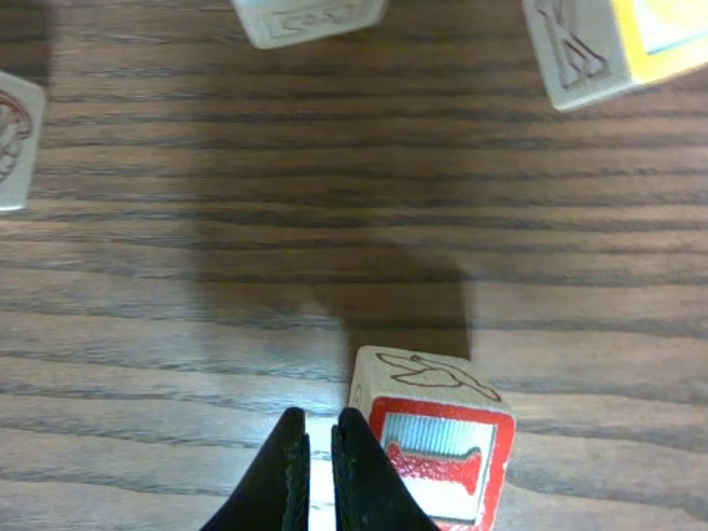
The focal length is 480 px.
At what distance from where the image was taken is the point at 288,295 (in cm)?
12.0

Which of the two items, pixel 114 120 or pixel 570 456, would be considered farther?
pixel 570 456

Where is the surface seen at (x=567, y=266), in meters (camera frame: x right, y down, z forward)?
(0.053, 0.000, 0.125)

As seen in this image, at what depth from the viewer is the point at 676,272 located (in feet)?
0.42

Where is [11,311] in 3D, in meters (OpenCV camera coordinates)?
(-0.087, 0.012, 0.115)

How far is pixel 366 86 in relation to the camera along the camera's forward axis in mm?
114

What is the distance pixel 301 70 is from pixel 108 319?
0.08m

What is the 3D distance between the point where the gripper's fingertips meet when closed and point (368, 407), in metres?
0.01

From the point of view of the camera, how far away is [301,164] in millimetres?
115

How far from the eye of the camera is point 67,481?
0.402ft

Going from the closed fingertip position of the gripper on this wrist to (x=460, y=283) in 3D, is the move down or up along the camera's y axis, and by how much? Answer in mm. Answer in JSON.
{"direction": "up", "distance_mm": 29}

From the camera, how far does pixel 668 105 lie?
0.12 meters

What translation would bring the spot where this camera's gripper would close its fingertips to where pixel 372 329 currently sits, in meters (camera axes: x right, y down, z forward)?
(0.013, -0.017, 0.028)

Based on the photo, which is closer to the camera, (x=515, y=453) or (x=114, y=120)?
(x=114, y=120)

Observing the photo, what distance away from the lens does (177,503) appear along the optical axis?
0.13 m

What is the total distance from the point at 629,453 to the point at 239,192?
0.12m

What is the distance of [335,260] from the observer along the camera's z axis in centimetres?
12.0

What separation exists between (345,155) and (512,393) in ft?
0.25

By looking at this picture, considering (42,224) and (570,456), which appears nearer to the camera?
(42,224)

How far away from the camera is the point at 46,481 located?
122mm

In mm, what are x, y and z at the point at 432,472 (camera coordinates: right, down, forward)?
(15, 41, 96)

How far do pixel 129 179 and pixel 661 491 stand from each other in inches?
6.44

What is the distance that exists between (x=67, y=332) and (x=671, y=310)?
15.5cm

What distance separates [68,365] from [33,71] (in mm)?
73

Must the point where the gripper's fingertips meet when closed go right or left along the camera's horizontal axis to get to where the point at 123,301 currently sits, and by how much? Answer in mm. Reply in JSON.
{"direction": "left", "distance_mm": 50}
